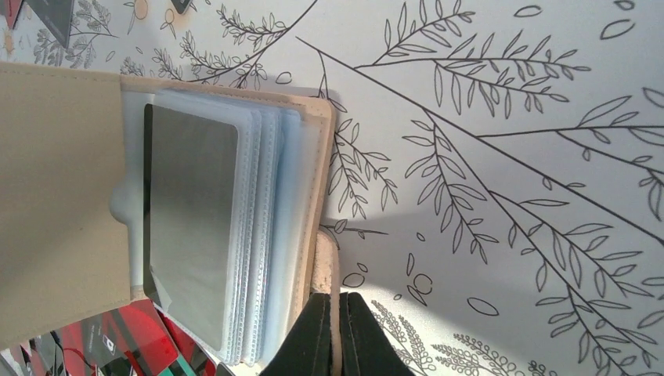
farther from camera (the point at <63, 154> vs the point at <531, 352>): point at <63, 154>
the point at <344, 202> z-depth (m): 0.11
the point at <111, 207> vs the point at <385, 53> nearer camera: point at <385, 53>
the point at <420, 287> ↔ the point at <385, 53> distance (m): 0.07
